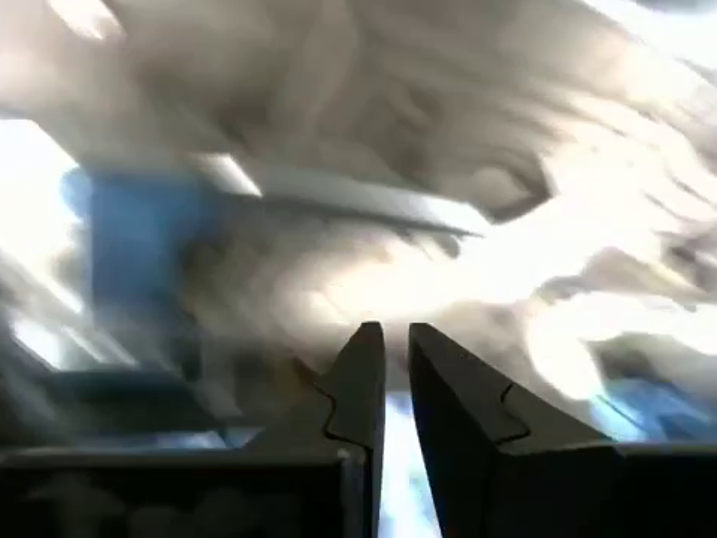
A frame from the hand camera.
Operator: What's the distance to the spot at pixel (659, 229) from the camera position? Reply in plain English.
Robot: In this image, the depth of the spot at pixel (659, 229) is roughly 181.1 centimetres.
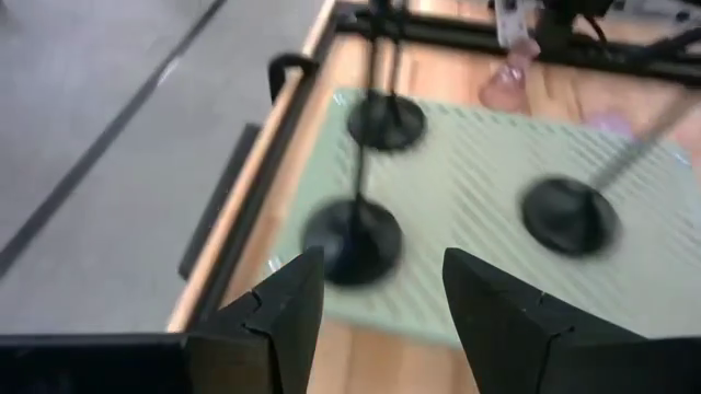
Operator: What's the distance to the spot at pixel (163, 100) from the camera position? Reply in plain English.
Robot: In this image, the depth of the spot at pixel (163, 100) is roughly 175.5 centimetres.
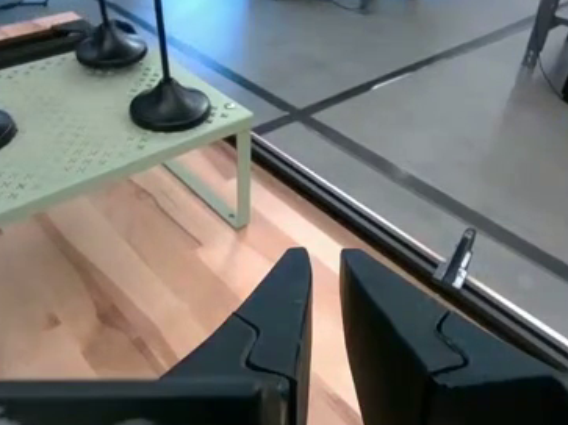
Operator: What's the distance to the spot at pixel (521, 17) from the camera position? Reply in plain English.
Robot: In this image, the depth of the spot at pixel (521, 17) is roughly 333.2 centimetres.
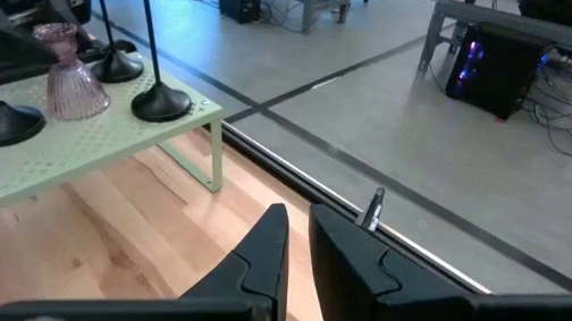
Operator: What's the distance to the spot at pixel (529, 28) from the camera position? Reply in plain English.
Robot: In this image, the depth of the spot at pixel (529, 28) is roughly 231.6 centimetres.
